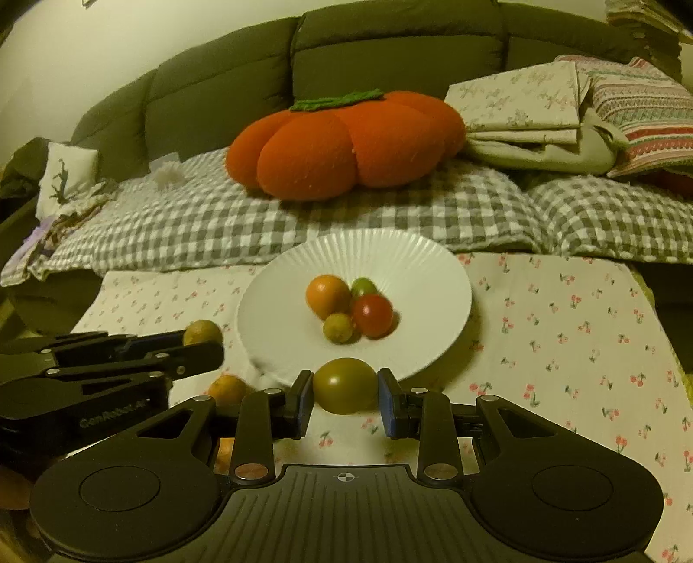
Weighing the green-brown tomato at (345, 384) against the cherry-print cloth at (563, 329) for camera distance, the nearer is the green-brown tomato.
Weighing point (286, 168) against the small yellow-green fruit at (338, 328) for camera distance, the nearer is the small yellow-green fruit at (338, 328).
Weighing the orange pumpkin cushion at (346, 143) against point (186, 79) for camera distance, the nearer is the orange pumpkin cushion at (346, 143).
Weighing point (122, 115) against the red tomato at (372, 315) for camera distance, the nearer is the red tomato at (372, 315).
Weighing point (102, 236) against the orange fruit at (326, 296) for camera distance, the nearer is the orange fruit at (326, 296).
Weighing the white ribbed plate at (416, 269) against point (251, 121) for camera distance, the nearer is the white ribbed plate at (416, 269).
